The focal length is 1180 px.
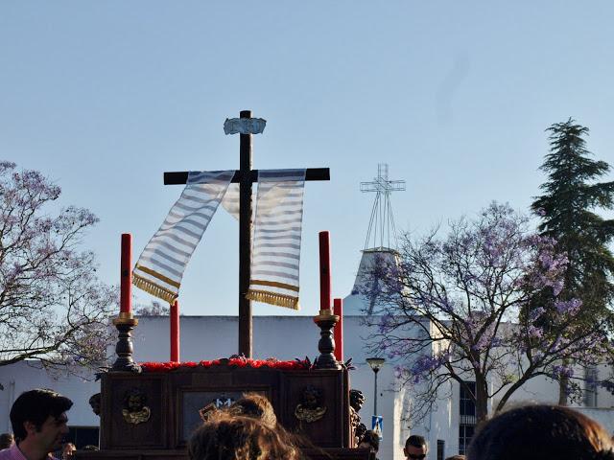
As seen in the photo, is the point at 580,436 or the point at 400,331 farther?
the point at 400,331

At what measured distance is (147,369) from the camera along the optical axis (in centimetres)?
727

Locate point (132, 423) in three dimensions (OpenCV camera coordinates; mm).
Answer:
(-1066, 1183, 7211)

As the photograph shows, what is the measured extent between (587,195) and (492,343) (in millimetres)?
14548

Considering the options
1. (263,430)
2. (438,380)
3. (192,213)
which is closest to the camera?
(263,430)

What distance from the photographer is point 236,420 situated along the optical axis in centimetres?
279

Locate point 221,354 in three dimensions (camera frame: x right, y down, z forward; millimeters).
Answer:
(-2952, 4272, 40500)

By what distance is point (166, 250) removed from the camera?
805 cm

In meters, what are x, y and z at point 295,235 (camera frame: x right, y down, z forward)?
(-0.07, 0.04, 7.98)

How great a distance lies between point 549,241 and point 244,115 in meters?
25.0

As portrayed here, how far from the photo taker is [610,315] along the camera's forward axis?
38.6 metres

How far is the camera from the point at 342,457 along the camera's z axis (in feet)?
22.4

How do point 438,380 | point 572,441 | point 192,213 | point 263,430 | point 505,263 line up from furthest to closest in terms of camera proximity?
point 438,380 > point 505,263 > point 192,213 > point 263,430 > point 572,441

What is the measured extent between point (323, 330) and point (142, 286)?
4.85ft

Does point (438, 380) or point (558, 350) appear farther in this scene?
point (438, 380)

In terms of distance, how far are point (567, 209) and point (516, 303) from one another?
1333 centimetres

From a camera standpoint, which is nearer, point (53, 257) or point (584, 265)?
point (53, 257)

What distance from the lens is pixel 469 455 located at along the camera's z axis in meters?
2.21

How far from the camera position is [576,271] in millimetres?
41938

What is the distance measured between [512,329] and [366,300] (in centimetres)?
897

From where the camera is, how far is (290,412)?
7.10 metres

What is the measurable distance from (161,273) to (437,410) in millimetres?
34325

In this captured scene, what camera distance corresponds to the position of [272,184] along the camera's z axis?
8219mm
